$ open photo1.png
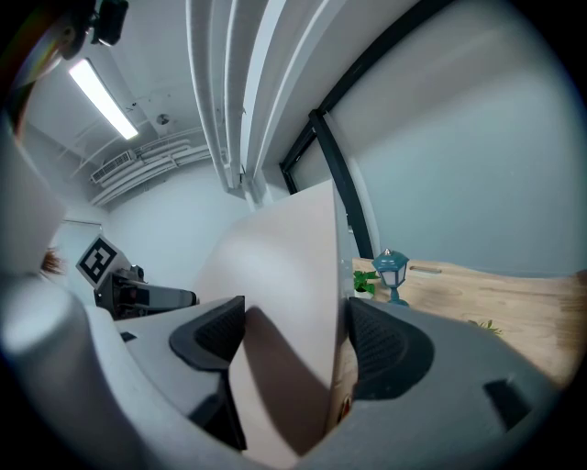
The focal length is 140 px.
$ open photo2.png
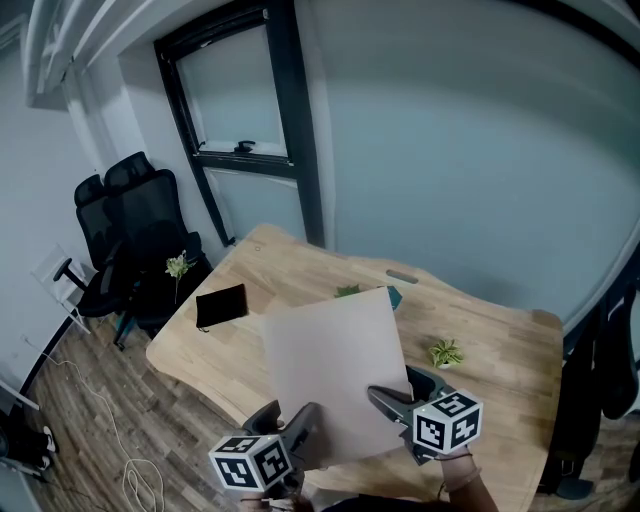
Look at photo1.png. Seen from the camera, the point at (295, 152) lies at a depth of 1.33 m.
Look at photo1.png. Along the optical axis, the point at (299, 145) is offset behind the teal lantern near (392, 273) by 0.98 m.
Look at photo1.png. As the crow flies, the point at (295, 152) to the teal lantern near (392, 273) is 1.43 m.
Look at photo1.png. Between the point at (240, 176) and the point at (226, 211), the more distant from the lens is the point at (226, 211).
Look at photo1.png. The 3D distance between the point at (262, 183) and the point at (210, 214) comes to 1.26 m.
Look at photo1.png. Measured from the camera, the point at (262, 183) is 1.83 m away.
